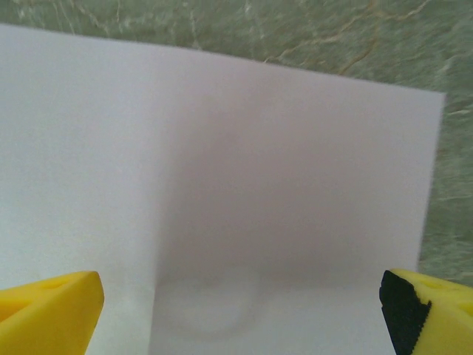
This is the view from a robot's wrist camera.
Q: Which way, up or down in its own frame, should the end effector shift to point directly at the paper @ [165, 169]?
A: up
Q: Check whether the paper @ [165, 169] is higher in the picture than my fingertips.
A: yes
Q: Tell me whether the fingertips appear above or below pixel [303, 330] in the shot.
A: above
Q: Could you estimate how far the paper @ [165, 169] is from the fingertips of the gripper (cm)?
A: about 5.0 cm
